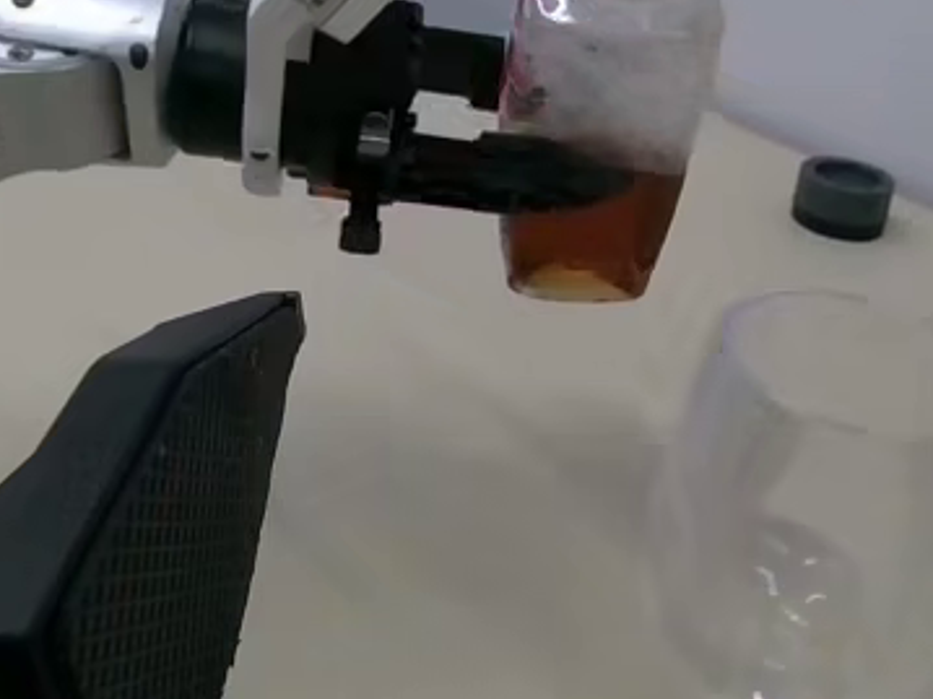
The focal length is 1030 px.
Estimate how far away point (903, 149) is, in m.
0.691
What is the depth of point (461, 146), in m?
0.298
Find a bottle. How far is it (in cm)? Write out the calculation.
Pixel: (617, 32)
Edge pixels: (508, 65), (708, 99)
Size in the image = √((708 - 508)² + (99 - 65)²) = 203 px
Physical size ≈ 5.8 cm
Depth = focal length · physical size / size in the image = 1030 · 5.8 / 203 = 29.4 cm
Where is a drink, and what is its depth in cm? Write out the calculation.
Pixel: (593, 253)
Edge pixels: (502, 236), (664, 236)
Size in the image = 664 - 502 = 162 px
Physical size ≈ 5.2 cm
Depth = focal length · physical size / size in the image = 1030 · 5.2 / 162 = 33.1 cm
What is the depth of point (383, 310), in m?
0.507
